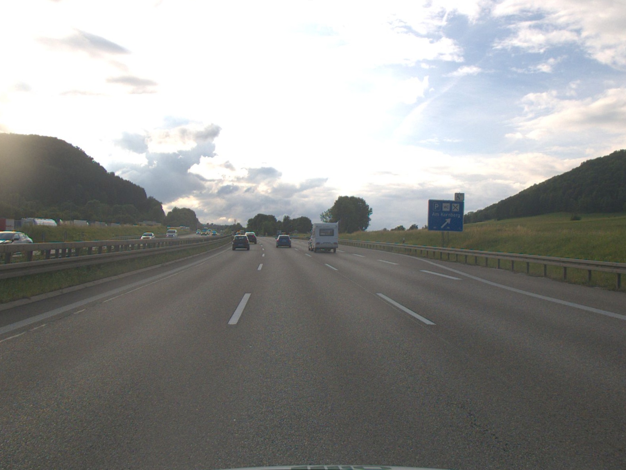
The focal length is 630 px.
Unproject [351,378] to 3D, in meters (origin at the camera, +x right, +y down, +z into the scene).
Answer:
(0.42, 1.48, 6.83)

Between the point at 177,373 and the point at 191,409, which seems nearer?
the point at 191,409

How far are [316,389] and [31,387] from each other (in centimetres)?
291

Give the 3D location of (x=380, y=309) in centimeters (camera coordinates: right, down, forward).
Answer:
(143, 150, 1332)

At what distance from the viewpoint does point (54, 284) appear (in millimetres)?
16376

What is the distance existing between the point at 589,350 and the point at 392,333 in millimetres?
2852

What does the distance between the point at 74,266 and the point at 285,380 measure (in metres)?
13.8

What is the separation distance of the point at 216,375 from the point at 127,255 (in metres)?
19.9

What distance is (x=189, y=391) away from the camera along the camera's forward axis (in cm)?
629

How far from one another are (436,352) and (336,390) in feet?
7.79

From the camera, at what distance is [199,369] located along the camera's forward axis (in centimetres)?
732

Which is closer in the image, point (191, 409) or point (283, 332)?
point (191, 409)

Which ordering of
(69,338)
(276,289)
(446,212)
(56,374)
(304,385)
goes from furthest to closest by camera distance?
(446,212) → (276,289) → (69,338) → (56,374) → (304,385)

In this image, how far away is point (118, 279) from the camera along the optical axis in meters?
22.0

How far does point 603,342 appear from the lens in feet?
30.3

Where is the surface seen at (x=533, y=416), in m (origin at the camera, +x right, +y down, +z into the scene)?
(1.88, 1.48, 5.43)

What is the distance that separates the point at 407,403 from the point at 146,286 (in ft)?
47.2

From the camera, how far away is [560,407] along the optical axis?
5.66m

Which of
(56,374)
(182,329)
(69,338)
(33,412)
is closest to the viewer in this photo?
(33,412)

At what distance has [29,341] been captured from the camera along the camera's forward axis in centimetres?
918

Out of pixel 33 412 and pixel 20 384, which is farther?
pixel 20 384

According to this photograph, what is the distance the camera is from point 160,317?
1195 centimetres

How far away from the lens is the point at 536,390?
20.7 feet
